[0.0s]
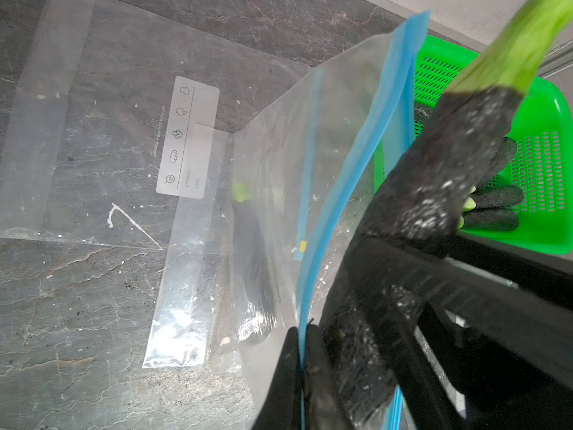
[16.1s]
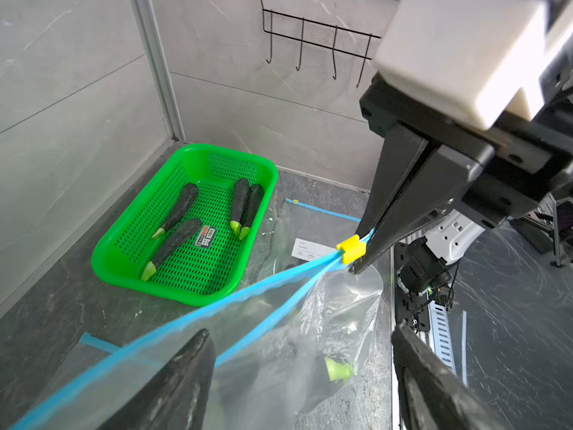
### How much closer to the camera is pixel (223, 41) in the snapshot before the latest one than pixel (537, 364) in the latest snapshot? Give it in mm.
144 mm

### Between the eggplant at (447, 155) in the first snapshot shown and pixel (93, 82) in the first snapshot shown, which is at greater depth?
pixel (93, 82) in the first snapshot shown

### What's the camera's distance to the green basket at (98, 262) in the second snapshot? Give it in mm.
450 mm

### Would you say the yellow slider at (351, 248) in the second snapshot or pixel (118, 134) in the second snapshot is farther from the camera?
pixel (118, 134) in the second snapshot

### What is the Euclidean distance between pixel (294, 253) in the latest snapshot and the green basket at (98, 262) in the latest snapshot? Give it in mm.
358 mm

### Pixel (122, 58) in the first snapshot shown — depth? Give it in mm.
300 mm

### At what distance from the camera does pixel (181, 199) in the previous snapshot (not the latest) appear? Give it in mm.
305 mm

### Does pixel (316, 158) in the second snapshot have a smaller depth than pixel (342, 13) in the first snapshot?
no

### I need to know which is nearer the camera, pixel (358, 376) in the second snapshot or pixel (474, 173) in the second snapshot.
pixel (474, 173) in the second snapshot

